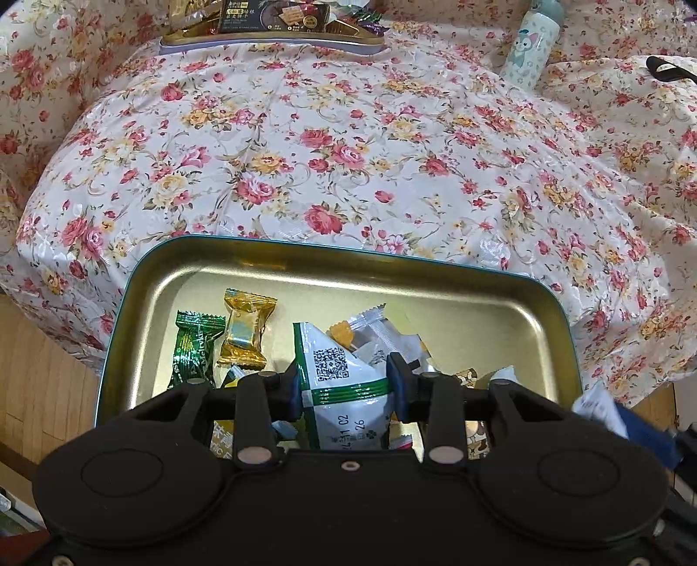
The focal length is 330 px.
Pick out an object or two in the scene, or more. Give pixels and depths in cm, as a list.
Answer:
- gold candy (246, 328): 18.5 cm
- flowered bed cover (348, 165): 25.6 cm
- green candy (191, 348): 17.4 cm
- gold tin (440, 278): 22.8 cm

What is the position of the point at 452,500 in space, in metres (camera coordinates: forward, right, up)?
(0.047, 0.018, -0.039)

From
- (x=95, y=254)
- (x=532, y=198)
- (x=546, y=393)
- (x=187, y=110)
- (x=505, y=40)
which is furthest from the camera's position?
(x=505, y=40)

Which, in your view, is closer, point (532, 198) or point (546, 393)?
point (546, 393)

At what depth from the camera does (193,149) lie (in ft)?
0.777

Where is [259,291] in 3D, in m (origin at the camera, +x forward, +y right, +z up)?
(0.214, -0.062, -0.005)

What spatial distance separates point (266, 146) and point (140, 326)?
174 millimetres

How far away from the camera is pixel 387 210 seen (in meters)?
0.242

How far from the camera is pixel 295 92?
0.294m

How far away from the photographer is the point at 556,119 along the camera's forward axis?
0.392m

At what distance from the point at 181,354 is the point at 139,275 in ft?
0.188

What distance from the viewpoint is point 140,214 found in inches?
8.00

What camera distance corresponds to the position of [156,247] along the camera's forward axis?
179 millimetres

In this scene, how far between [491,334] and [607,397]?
11.9cm

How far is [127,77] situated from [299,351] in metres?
0.424

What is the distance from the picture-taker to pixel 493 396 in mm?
86

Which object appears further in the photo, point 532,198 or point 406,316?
point 532,198

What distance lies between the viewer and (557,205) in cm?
29.5
